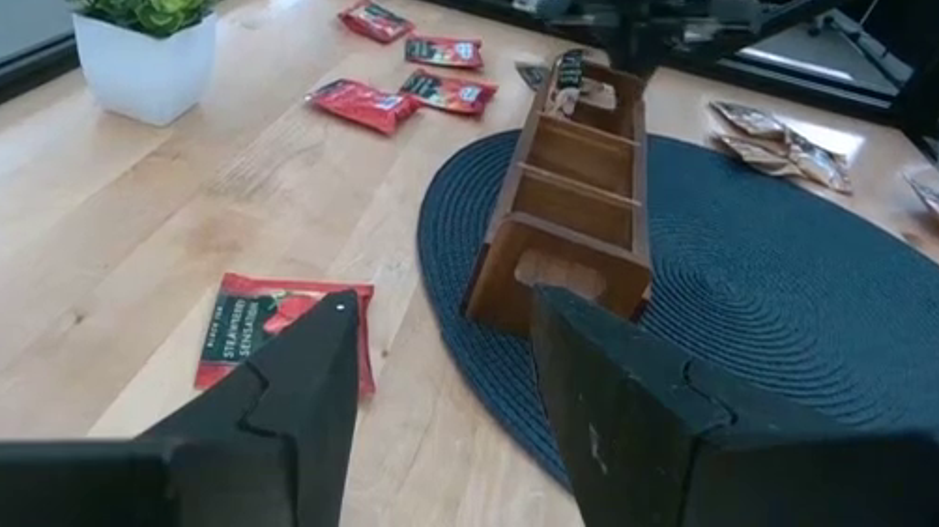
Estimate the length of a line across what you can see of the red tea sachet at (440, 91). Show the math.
Actual size ≈ 7.2 cm
Edge pixels: (404, 84), (486, 101)
Apparent size = sqrt((486 - 404)^2 + (101 - 84)^2) = 84 px
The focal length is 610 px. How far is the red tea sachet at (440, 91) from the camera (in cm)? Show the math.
Depth = focal length * actual size / apparent size = 610 * 7.2 / 84 = 52.3 cm
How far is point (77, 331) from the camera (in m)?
0.268
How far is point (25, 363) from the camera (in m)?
0.251
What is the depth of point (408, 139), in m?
0.453
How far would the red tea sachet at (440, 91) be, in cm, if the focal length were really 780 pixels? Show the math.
Depth = focal length * actual size / apparent size = 780 * 7.2 / 84 = 66.9 cm
